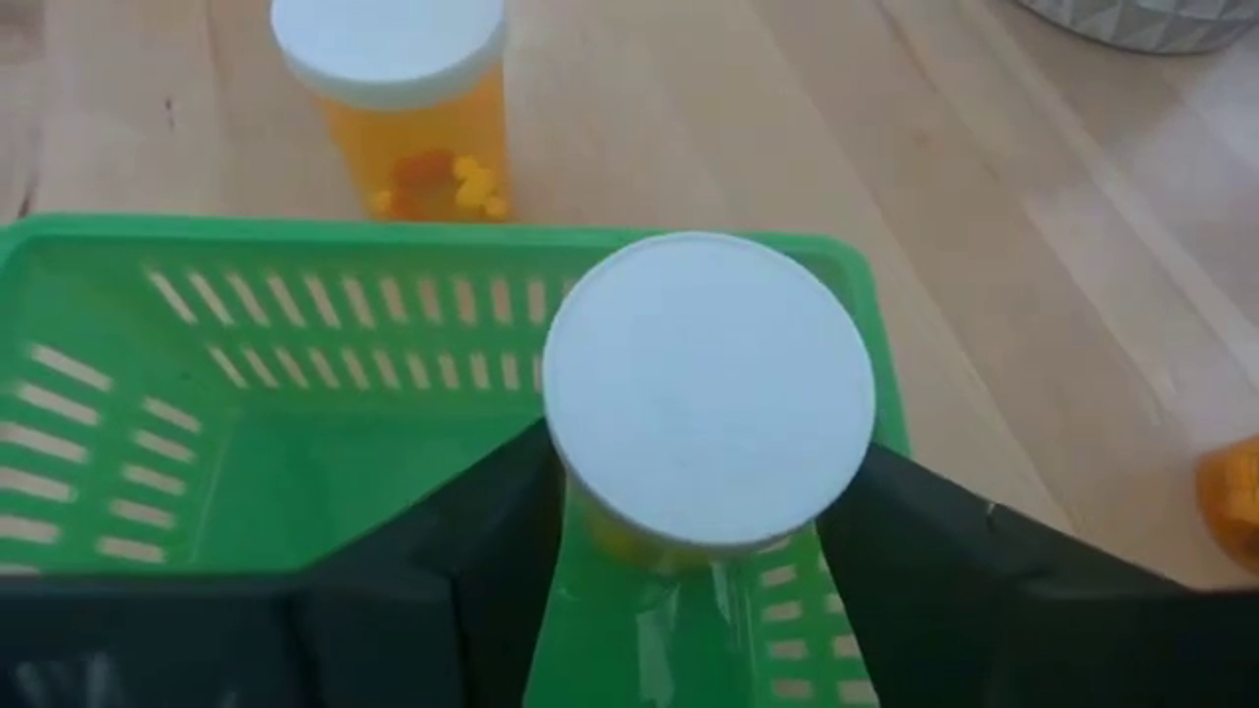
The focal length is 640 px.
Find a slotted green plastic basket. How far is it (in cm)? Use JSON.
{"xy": [268, 370], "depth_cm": 14.2}
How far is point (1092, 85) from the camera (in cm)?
23.4
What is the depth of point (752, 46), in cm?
22.5
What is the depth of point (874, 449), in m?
0.09
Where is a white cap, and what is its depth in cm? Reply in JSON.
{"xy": [711, 380], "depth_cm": 8.5}
